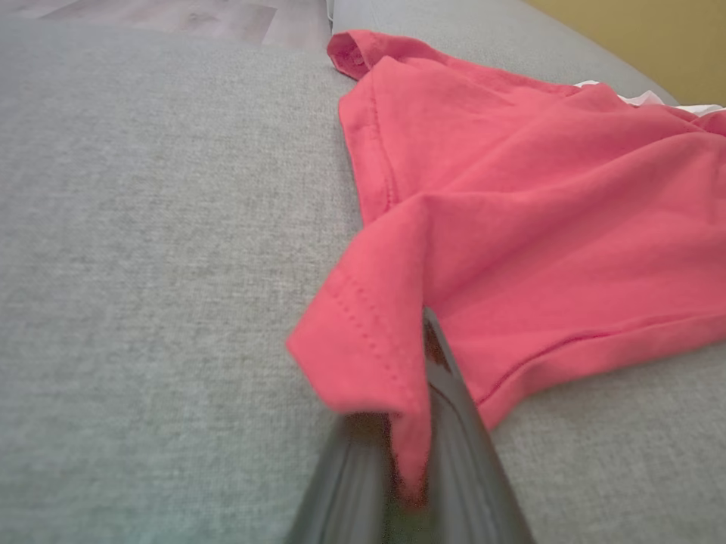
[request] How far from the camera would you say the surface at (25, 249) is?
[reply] 103 millimeters
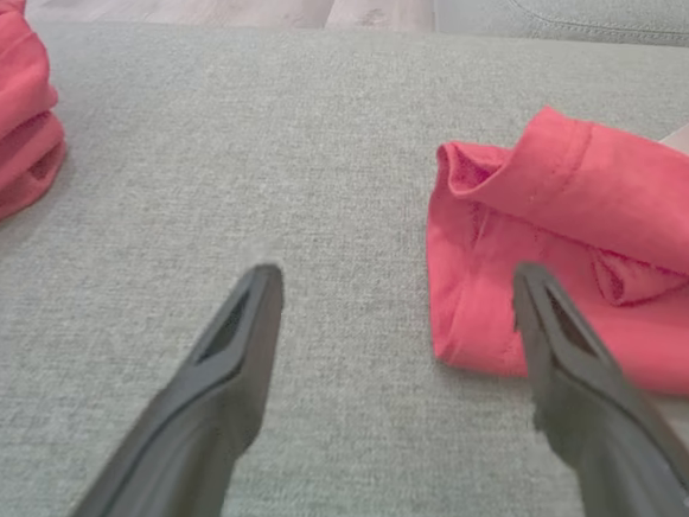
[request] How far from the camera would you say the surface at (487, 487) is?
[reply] 131 millimeters
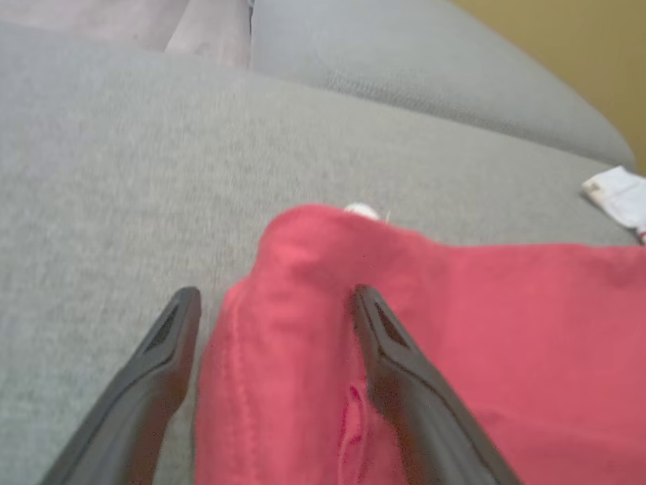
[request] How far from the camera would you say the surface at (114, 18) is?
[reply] 1264 millimeters
